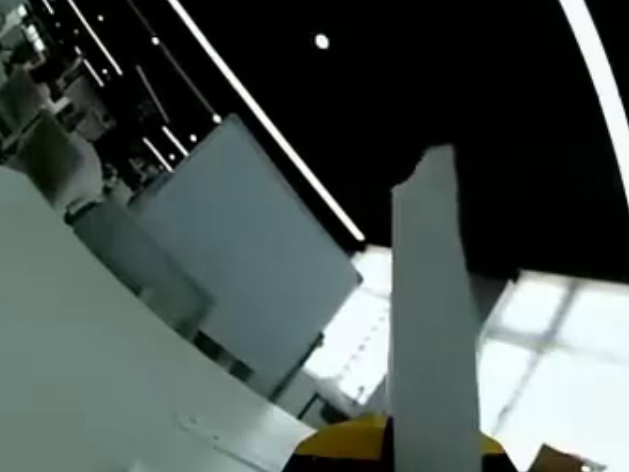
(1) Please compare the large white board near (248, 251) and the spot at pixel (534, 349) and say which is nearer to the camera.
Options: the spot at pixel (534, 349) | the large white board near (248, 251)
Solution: the large white board near (248, 251)
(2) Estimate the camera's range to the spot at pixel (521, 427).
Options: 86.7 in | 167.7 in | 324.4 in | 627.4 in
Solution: 86.7 in
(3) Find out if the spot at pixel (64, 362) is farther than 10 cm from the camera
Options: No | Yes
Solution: Yes
